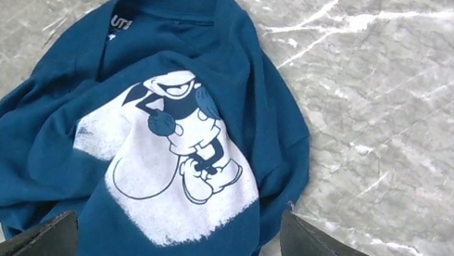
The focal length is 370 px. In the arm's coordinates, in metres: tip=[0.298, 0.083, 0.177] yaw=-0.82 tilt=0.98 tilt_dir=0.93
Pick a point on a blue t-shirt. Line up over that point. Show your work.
Blue t-shirt: at (155, 124)
Where the gripper would land: (223, 215)
Gap right in the image ~ -0.045 m
Gap up in the image ~ 0.063 m
Image right, in the arm's axes = (cos(yaw), sin(yaw)) = (cos(-0.82), sin(-0.82)) = (0.682, -0.731)
Image up, in the arm's axes = (-sin(yaw), cos(yaw)) = (0.731, 0.682)
Move = gap right * image right + gap up * image up = -0.045 * (0.682, -0.731) + 0.063 * (0.731, 0.682) = (0.015, 0.076) m
Goal = tip + move = (0.298, 0.083) + (0.015, 0.076) = (0.313, 0.159) m
Length of the move = sqrt(0.015**2 + 0.076**2) = 0.077 m
Lined up before the move (within 0.02 m)? 0.077 >= 0.02, so no
